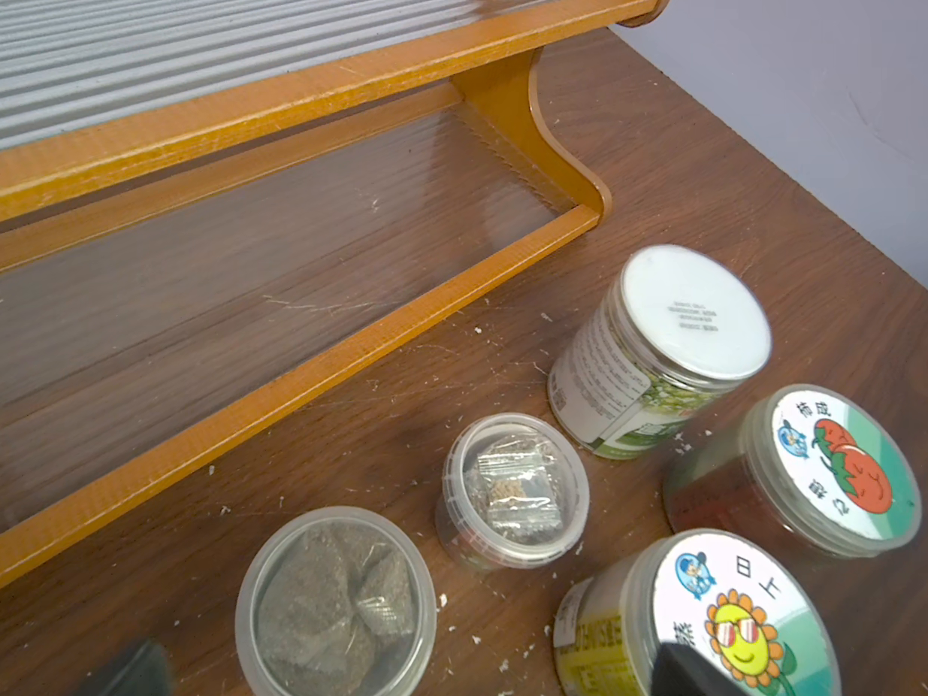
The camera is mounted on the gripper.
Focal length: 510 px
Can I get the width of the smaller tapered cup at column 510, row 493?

approx. 72 millimetres

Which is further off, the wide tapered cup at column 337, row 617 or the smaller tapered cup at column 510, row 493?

the smaller tapered cup

